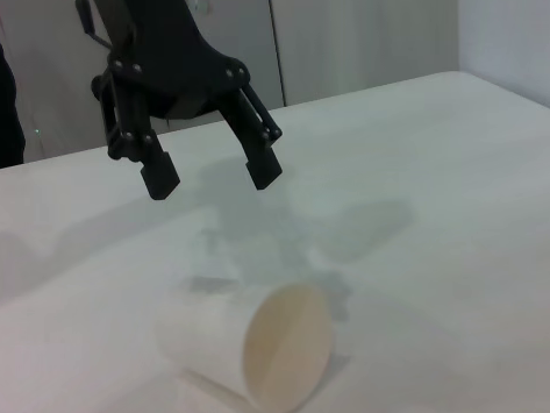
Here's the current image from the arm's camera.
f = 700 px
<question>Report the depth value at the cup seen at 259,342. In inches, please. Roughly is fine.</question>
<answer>14 inches</answer>
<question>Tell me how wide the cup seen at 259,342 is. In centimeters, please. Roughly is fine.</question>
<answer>5 centimeters</answer>
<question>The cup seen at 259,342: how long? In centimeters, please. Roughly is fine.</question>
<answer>10 centimeters</answer>
